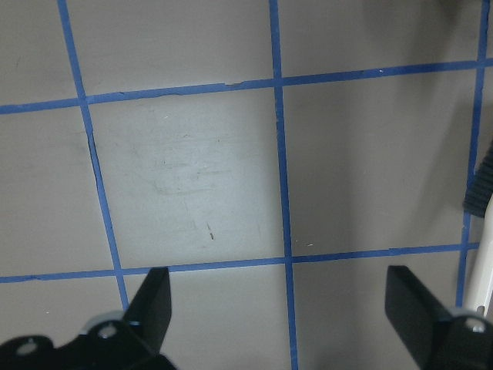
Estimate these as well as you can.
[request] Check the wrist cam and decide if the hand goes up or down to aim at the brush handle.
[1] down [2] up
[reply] [1] down
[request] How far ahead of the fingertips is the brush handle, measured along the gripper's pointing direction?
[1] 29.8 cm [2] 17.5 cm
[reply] [1] 29.8 cm
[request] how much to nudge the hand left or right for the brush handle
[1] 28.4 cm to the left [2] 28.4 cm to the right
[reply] [2] 28.4 cm to the right
